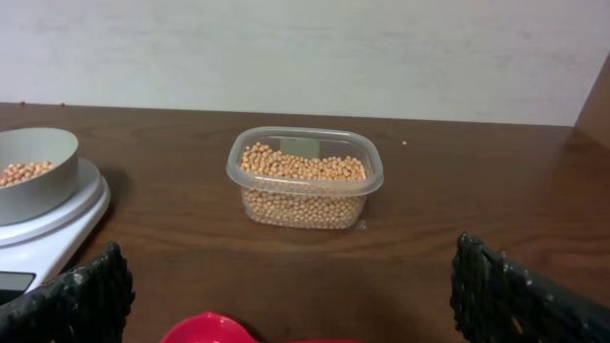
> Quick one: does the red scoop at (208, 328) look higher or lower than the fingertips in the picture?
lower
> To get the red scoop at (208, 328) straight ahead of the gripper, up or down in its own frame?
down
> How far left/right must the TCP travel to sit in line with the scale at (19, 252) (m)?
left 0.233
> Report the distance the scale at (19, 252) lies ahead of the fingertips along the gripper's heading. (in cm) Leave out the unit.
15.1
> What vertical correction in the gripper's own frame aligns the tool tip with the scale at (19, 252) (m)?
down 0.121
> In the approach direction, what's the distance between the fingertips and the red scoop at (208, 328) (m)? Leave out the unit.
0.084
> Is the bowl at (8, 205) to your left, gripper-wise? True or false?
true
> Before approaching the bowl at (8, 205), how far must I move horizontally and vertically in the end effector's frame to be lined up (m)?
left 0.233, down 0.077
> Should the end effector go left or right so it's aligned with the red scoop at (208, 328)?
left
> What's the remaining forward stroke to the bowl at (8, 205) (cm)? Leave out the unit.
15.8
